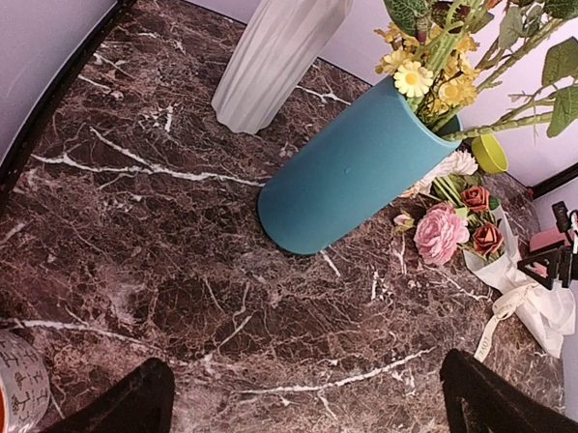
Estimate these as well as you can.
To centre the pink bloom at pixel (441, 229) in the photo, should the camera be panned right or left?
Answer:
Right
With columns numbered from the left edge, is the column shift that would bring the pink bloom to the centre negative or positive?
Answer:
Negative
